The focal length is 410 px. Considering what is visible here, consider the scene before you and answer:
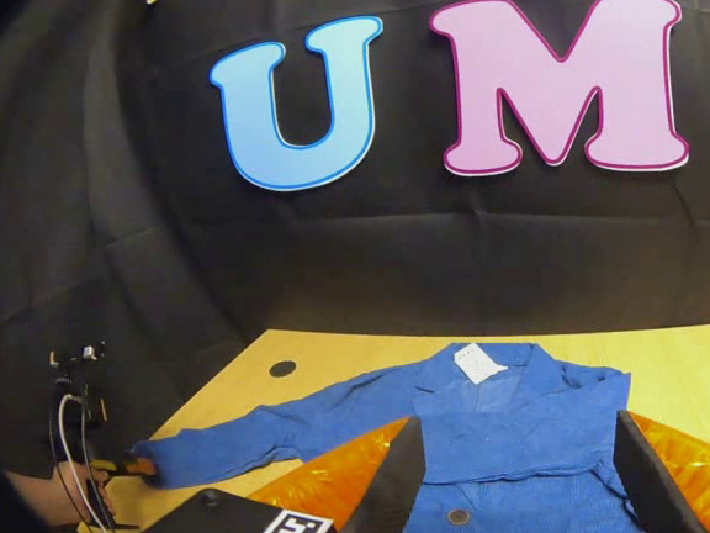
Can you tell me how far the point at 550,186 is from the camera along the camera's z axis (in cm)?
50.8

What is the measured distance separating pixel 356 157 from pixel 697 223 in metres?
0.558

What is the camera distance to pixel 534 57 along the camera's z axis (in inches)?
17.09

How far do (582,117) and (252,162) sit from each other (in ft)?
1.845

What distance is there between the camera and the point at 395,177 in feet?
2.000

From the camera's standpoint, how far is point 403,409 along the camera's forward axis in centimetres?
53.2

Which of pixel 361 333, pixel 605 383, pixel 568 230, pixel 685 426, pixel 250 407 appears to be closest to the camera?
pixel 685 426

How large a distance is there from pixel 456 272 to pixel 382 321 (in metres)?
0.198

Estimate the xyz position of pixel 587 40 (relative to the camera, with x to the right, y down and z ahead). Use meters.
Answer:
(0.281, -0.365, 0.388)

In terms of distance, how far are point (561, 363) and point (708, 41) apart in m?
0.617

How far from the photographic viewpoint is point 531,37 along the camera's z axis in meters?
0.423

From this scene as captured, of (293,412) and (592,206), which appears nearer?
(592,206)

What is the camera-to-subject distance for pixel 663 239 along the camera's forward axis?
0.460 meters

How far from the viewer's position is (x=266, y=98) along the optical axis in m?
0.638

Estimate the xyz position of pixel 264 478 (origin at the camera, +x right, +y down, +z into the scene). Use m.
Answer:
(-0.157, 0.319, 0.468)

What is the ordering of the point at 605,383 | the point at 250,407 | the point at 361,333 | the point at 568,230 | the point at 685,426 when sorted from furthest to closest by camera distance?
the point at 361,333 > the point at 250,407 > the point at 568,230 > the point at 605,383 > the point at 685,426

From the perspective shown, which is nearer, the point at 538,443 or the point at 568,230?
the point at 538,443

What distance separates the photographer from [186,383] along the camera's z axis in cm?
91.0

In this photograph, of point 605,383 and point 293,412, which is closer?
point 605,383

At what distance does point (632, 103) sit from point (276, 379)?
78.3cm

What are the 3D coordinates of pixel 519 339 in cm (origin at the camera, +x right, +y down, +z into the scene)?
(28.4, 15.0, 63.9)

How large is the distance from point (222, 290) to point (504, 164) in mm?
638

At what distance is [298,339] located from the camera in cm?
84.9
